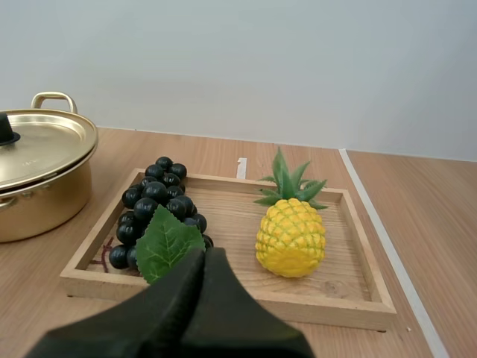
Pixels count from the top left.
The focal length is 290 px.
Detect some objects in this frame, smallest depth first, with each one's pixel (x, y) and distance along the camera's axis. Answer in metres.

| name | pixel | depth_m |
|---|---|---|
| yellow toy pineapple | [291, 242] | 0.223 |
| wooden tray | [348, 289] | 0.252 |
| gold metal pot | [45, 154] | 0.275 |

